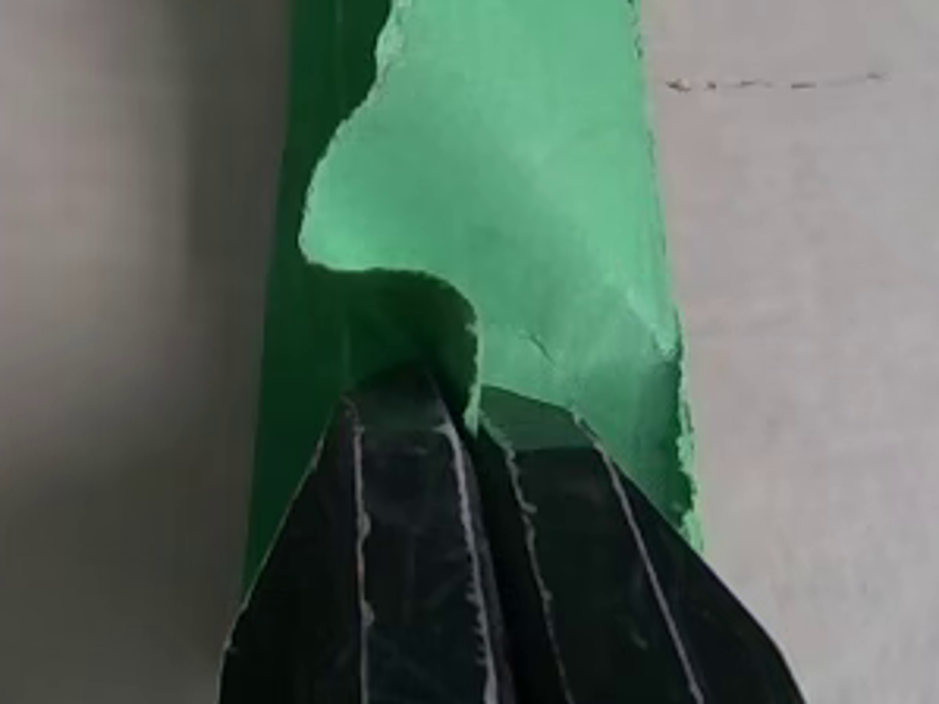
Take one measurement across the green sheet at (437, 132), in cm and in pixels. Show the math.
True size: about 3.5 cm
Opposite edges: (290, 132), (648, 132)
Size in pixels = 648 - 290 = 358 px
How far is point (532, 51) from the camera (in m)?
0.117
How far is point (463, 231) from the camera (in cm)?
10.7
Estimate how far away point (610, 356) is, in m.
0.108
